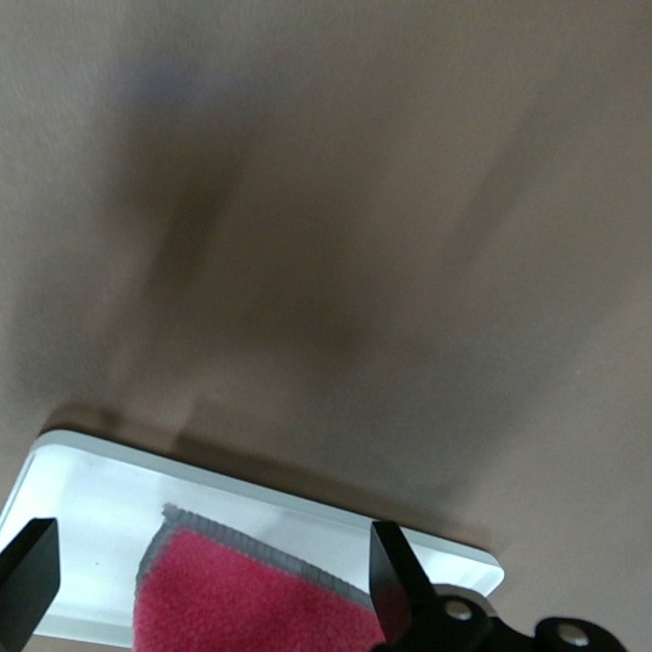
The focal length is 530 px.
Question: If I add a logo on one half, which half makes it overlap the part of the white tray at (83, 510), right or left?
Answer: Left.

Question: Is the white tray at (83, 510)'s pixel x-coordinate less than half the image width?
Answer: Yes.

